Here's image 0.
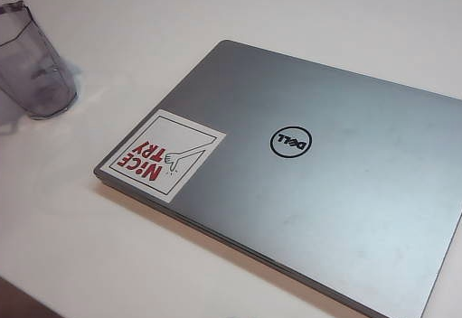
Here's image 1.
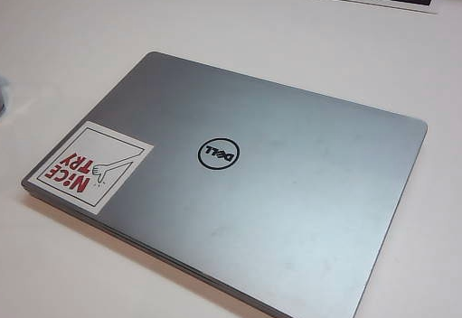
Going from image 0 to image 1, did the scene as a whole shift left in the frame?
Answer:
Yes
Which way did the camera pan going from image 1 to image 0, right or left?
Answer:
Left
